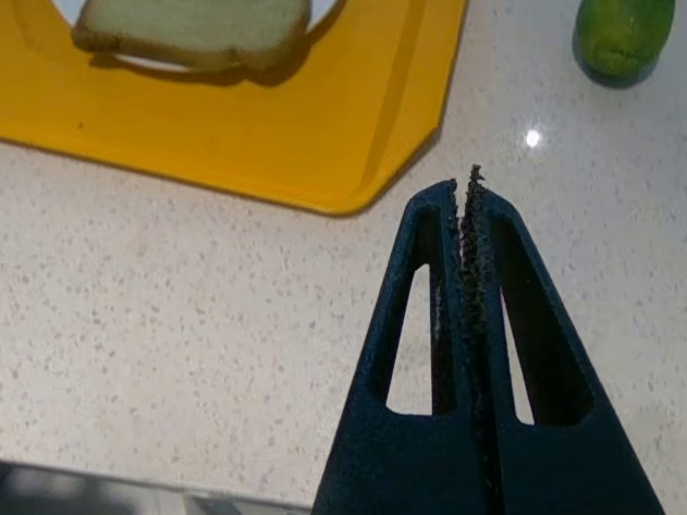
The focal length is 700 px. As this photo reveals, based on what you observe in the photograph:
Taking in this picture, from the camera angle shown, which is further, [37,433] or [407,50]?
[407,50]

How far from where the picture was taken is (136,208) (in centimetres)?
42.6

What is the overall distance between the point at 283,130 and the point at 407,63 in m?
0.092

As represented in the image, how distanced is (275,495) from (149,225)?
0.565ft

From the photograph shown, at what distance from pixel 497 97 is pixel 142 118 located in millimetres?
233

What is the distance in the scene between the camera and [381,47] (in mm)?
481

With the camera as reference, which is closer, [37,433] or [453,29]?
[37,433]

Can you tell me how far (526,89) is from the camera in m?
0.471

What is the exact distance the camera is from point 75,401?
38.1 centimetres

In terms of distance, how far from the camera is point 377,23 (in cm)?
49.0

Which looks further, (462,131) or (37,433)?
(462,131)

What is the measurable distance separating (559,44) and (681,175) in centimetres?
12.8

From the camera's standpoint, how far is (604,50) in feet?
1.459

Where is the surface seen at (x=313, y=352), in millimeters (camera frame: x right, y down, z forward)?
(-16, 52, 394)

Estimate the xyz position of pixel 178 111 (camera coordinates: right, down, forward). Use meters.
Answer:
(-0.105, -0.094, 0.454)

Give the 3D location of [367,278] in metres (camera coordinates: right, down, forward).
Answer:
(0.015, 0.012, 0.412)

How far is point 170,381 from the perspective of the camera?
386mm

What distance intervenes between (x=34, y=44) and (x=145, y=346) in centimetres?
22.6

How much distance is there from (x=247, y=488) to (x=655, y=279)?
0.268 meters

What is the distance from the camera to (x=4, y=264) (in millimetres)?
409

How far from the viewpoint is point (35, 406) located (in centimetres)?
37.9
